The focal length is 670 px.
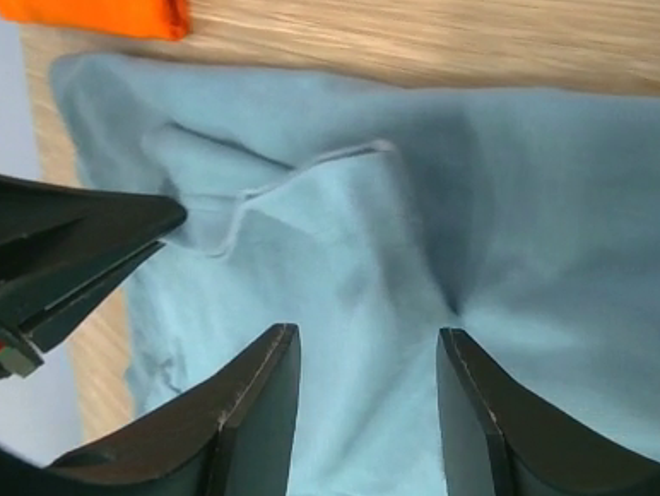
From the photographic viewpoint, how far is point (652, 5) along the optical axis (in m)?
0.130

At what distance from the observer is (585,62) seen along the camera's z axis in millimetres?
144

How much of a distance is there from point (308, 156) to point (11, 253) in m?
0.125

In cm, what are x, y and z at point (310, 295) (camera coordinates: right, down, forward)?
(-0.7, 1.7, 23.8)

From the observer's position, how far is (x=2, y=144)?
0.537 m

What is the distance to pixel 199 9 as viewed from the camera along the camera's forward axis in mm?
266

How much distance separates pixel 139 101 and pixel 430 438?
7.83 inches

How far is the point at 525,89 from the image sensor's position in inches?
6.12

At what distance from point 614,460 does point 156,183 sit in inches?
10.50

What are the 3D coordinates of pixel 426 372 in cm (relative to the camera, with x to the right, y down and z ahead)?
(2.9, 3.7, 19.8)

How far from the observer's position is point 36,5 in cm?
35.1

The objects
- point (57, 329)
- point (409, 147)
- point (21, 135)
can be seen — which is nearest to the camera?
point (409, 147)

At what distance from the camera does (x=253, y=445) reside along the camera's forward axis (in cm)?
9.4

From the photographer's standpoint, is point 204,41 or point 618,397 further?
point 204,41

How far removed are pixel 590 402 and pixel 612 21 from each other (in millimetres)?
88

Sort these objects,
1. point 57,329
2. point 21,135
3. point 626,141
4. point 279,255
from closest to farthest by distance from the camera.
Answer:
point 626,141, point 279,255, point 57,329, point 21,135

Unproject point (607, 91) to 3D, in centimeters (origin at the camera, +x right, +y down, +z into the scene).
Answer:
(6.1, -3.4, 14.2)

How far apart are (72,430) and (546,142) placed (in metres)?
0.632

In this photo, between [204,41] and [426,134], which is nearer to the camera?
[426,134]

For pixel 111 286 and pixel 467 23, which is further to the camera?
pixel 111 286

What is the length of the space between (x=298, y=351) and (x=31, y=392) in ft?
1.854

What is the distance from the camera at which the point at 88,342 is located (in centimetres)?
50.1

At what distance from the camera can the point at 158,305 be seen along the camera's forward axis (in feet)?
1.154
